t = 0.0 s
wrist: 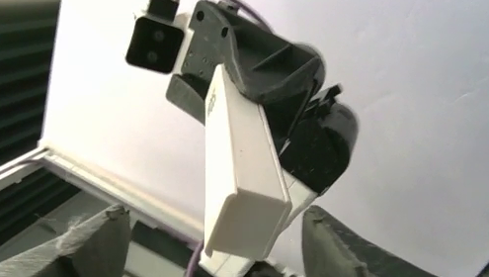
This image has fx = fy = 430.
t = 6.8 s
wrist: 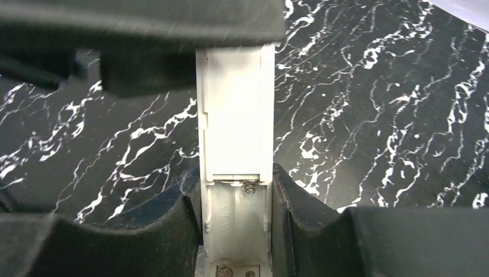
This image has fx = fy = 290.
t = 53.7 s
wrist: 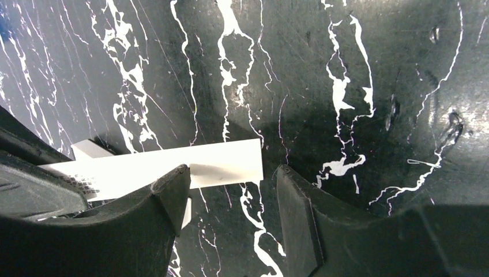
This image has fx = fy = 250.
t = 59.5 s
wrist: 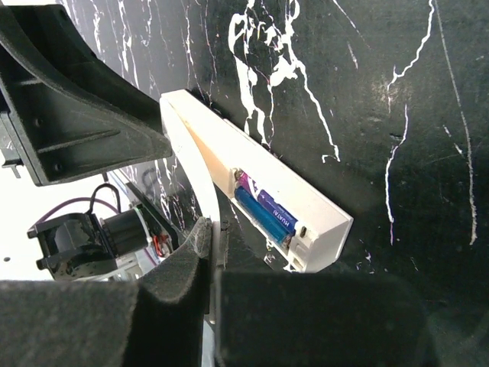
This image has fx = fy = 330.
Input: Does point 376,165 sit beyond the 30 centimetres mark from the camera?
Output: no
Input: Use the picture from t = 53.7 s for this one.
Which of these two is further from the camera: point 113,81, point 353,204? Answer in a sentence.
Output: Of point 113,81 and point 353,204, the camera is farther from point 113,81.
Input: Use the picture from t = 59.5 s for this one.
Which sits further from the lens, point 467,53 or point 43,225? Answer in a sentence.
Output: Given point 43,225 and point 467,53, the farther one from the lens is point 43,225.
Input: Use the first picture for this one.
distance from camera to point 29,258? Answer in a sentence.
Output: Point 29,258 lies at roughly 9.1 centimetres from the camera.
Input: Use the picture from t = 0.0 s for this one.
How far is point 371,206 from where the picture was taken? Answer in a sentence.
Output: Point 371,206 has a depth from the camera of 77.9 centimetres.
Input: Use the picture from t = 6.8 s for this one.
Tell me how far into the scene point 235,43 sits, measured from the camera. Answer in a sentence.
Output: The image puts point 235,43 at a depth of 7.9 centimetres.
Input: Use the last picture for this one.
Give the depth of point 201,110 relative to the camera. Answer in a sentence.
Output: The camera is separated from point 201,110 by 20.9 centimetres.
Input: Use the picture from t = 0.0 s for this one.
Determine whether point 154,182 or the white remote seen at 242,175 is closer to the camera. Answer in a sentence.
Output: Between point 154,182 and the white remote seen at 242,175, the one that comes first in depth is the white remote seen at 242,175.
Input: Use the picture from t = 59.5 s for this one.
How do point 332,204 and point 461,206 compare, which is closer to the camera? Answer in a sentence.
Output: Of the two, point 332,204 and point 461,206, the one nearest the camera is point 461,206.
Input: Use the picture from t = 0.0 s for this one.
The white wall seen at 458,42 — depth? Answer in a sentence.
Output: From the lens, the white wall seen at 458,42 is about 64.9 centimetres away.
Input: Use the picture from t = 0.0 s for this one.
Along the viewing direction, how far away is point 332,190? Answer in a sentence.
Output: Point 332,190 appears at a camera distance of 79.4 centimetres.
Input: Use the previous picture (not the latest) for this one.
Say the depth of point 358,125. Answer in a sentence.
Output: The camera's distance to point 358,125 comes out to 11.8 centimetres.
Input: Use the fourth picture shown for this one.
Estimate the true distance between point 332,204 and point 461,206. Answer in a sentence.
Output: The distance from point 332,204 to point 461,206 is 5.1 centimetres.
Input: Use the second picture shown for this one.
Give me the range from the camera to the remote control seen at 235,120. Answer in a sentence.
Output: Seen from the camera, the remote control seen at 235,120 lies at a depth of 10.7 centimetres.
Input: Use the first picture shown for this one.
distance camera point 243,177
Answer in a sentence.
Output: The range from the camera to point 243,177 is 15.3 centimetres.
